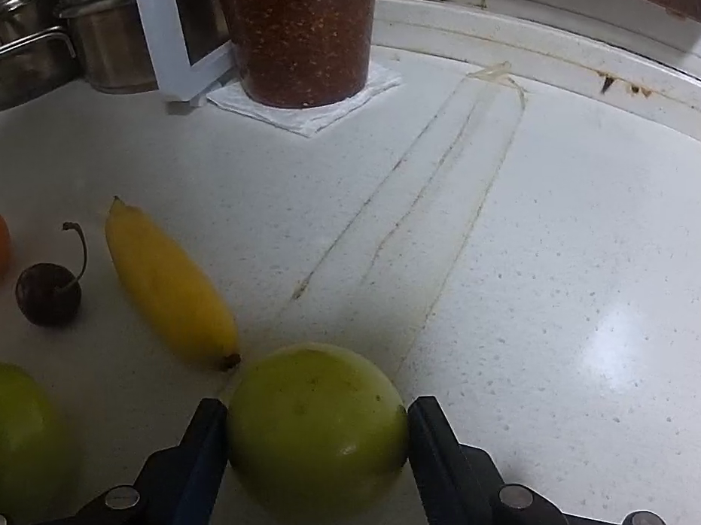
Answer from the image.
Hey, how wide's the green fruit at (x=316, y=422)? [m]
0.042
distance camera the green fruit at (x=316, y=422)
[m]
0.098
